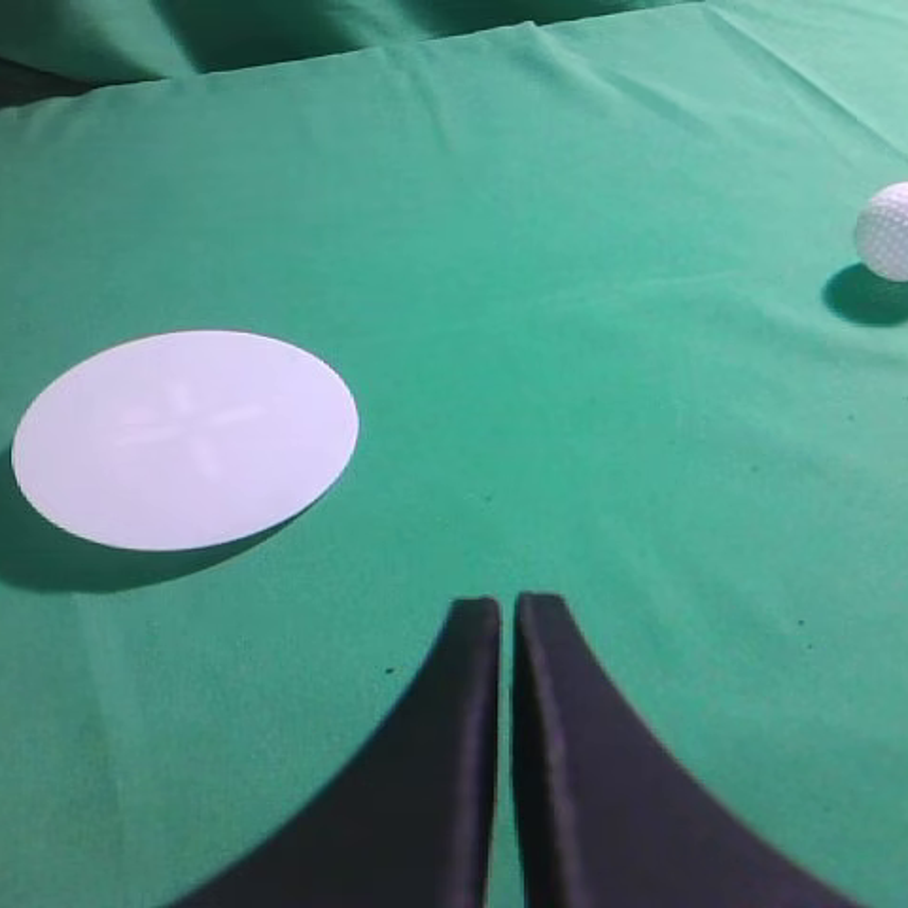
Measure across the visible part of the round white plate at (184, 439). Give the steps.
Real size ≈ 11.9 cm
Edges: (14, 440), (356, 440)
Apparent size = 356 - 14 = 342 px
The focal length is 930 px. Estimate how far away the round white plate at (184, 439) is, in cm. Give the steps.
Depth = focal length · real size / apparent size = 930 · 11.9 / 342 = 32.4 cm
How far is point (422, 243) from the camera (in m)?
0.447
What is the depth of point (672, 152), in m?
0.503
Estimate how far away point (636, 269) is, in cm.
41.6
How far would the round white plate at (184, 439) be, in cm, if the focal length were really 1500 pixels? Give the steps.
Depth = focal length · real size / apparent size = 1500 · 11.9 / 342 = 52.2 cm
